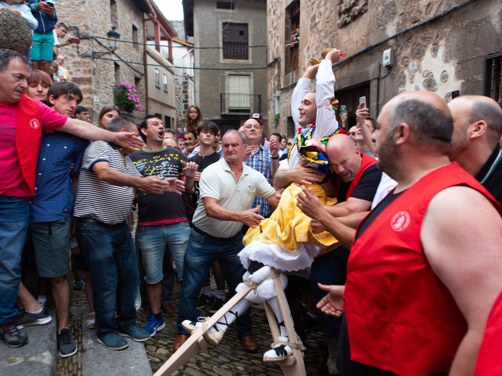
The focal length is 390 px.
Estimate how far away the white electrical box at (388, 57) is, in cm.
706.2
